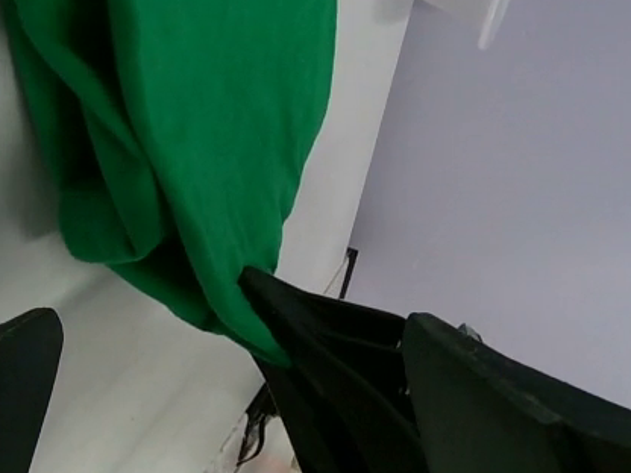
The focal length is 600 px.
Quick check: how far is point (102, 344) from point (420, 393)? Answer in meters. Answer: ~0.180 metres
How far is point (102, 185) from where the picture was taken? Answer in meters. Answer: ~0.179 metres
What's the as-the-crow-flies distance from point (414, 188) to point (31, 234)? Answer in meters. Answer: ~0.750 metres
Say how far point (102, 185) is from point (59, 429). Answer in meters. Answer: ~0.136 metres
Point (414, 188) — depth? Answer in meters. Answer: ~0.899 metres
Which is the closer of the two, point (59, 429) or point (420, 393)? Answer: point (420, 393)
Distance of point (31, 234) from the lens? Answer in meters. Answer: ~0.192 metres
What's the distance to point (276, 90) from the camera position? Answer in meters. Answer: ~0.279 metres
